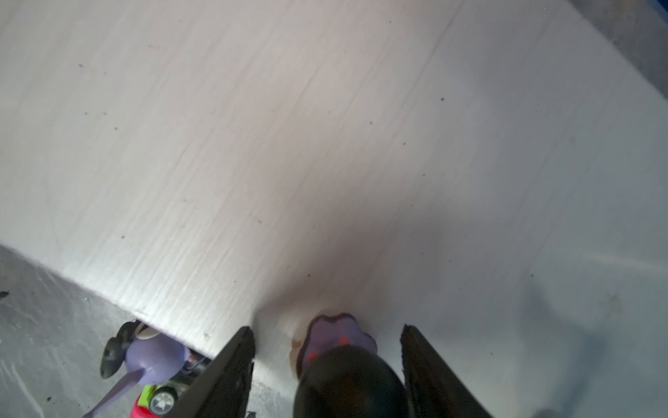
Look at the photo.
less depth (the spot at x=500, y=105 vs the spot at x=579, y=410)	The spot at x=500, y=105.
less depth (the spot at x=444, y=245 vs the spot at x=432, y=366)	The spot at x=432, y=366.
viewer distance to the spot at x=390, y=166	0.10 m.
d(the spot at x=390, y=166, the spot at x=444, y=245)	0.04 m.
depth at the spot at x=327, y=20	0.09 m.
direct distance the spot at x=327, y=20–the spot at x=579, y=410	0.20 m.
